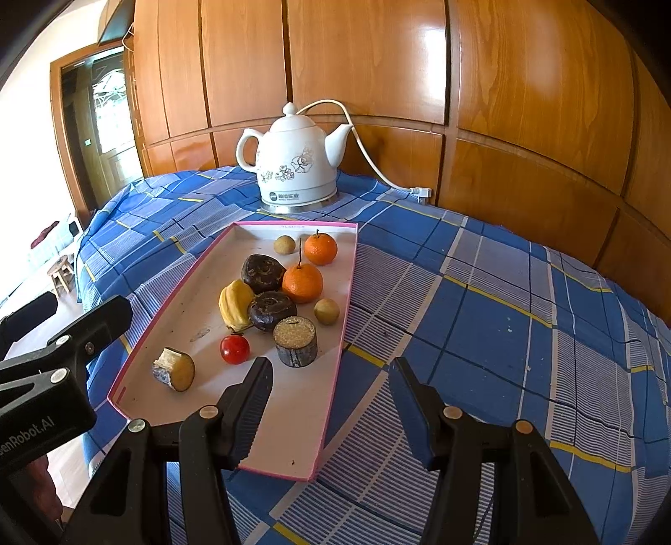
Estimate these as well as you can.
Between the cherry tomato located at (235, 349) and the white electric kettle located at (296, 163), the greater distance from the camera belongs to the white electric kettle.
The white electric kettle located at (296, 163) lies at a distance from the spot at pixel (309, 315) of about 26.7 centimetres.
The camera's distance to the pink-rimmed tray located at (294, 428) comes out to 16.9 centimetres.
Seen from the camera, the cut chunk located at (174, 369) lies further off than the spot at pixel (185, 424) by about 10.7 centimetres.
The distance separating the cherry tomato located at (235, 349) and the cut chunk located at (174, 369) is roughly 5.5 centimetres.
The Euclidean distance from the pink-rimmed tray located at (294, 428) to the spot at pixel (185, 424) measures 12.0 centimetres.
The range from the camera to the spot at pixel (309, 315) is 25.0 centimetres.
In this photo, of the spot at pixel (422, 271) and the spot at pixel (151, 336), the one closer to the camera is the spot at pixel (151, 336).
